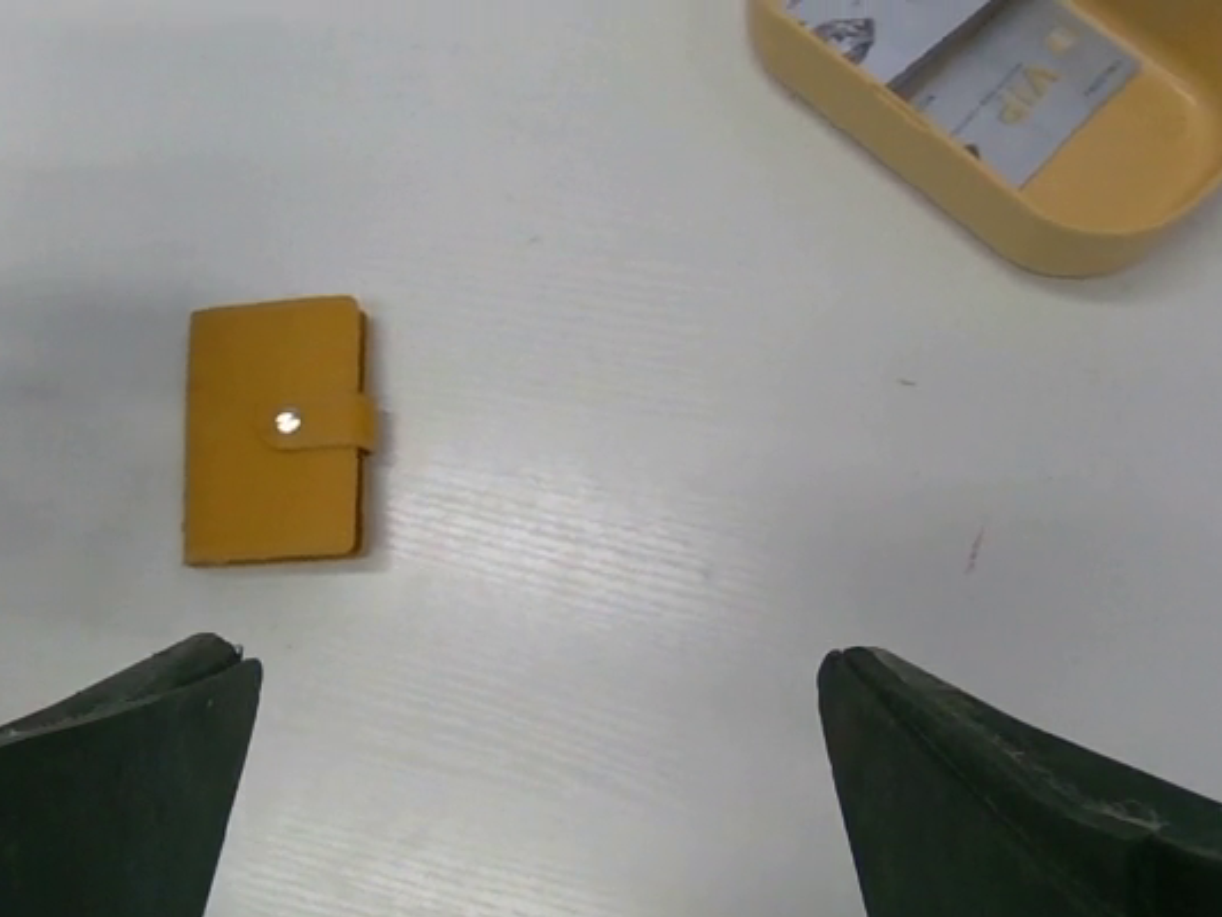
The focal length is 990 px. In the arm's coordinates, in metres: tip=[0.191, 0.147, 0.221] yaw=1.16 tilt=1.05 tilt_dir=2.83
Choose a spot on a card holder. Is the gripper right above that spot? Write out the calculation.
Card holder: at (283, 413)
Where the gripper would land: (641, 696)
Gap right in the picture ≈ -0.136 m
Gap up in the picture ≈ 0.108 m
Picture right, in the arm's axes = (cos(yaw), sin(yaw)) = (cos(1.16), sin(1.16)) = (0.399, 0.917)
Picture up, in the arm's axes = (-sin(yaw), cos(yaw)) = (-0.917, 0.399)
Move = gap right × picture right + gap up × picture up = -0.136 × (0.399, 0.917) + 0.108 × (-0.917, 0.399) = (-0.153, -0.082) m
New position = tip + move = (0.191, 0.147) + (-0.153, -0.082) = (0.038, 0.065) m
Length of the move = √((-0.153)² + (-0.082)²) = 0.174 m
Lined up (within 0.02 m)? 0.174 ≥ 0.02, so no
